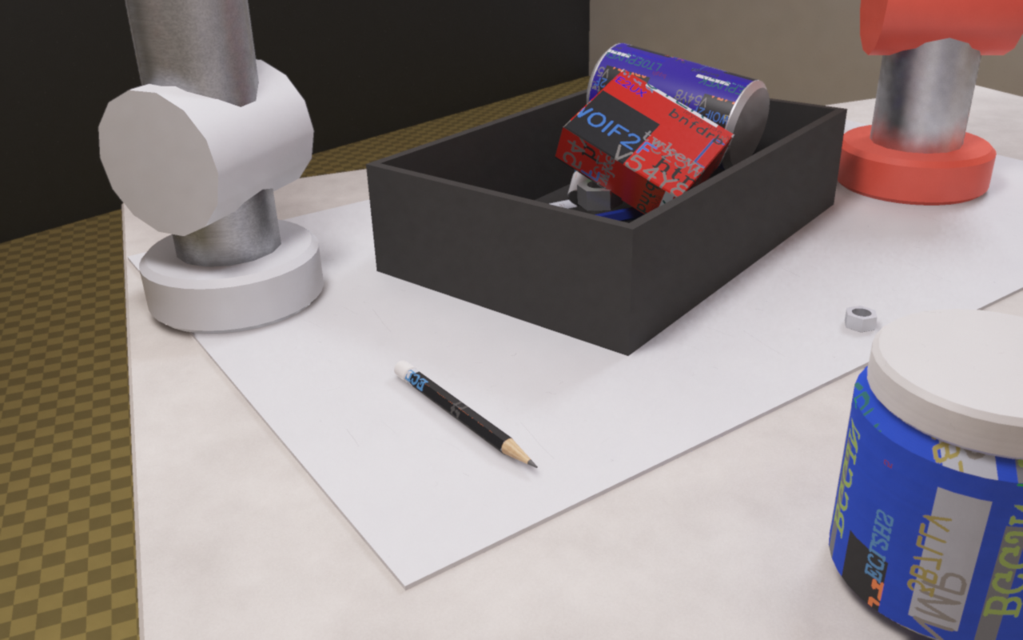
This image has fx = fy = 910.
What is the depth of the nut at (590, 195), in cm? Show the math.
True size ≈ 2.7 cm
Edge pixels: (577, 189), (614, 208)
Size in the image = √((614 - 577)² + (208 - 189)²) = 42 px
Depth = focal length × true size / size in the image = 910 × 2.7 / 42 = 58.5 cm
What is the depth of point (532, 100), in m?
4.21
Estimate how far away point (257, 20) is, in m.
3.18
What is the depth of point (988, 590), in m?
0.30
